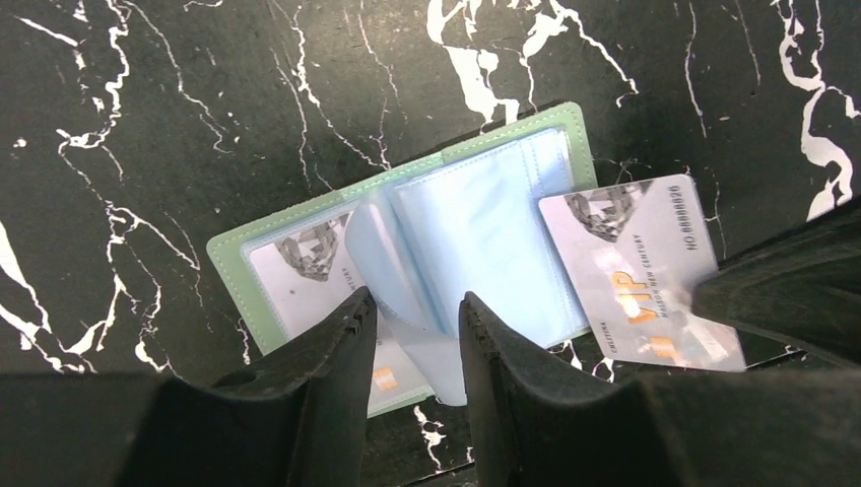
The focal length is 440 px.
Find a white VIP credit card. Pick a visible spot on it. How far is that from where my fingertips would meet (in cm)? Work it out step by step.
Where the fingertips would meet: at (415, 300), depth ≈ 14.9 cm
White VIP credit card: at (628, 232), depth ≈ 15.5 cm
Forward = object depth - fingertip depth = 15.5 - 14.9 = 0.6 cm
Right of the fingertips ≈ 7.5 cm
Down from the fingertips ≈ -2.3 cm
Total distance = √(forward² + right² + down²) = √(0.6² + 7.5² + (-2.3)²) = 7.9 cm
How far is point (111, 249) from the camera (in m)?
0.173
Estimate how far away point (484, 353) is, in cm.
9.0
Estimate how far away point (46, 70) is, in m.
0.152
